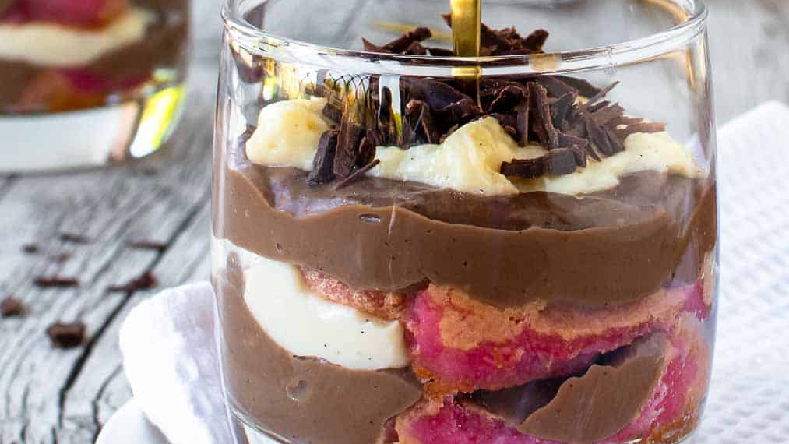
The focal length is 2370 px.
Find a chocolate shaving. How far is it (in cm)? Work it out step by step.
Location: (541, 165)
Edge pixels: (500, 171), (576, 160)
Size in pixels = √((576 - 500)² + (171 - 160)²) = 77 px
Actual size ≈ 1.2 cm
Distance from the camera = focal length · actual size / size in pixels = 2370 · 1.2 / 77 = 36.9 cm
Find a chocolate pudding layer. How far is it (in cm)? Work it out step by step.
Location: (477, 235)
Edge pixels: (215, 220), (712, 246)
Size in pixels = √((712 - 215)² + (246 - 220)²) = 498 px
Actual size ≈ 7.9 cm
Distance from the camera = focal length · actual size / size in pixels = 2370 · 7.9 / 498 = 37.6 cm
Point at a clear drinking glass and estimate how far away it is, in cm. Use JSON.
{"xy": [466, 250], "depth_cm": 37.0}
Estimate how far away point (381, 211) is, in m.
0.372
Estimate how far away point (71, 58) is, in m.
0.626
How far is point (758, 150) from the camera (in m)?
0.546
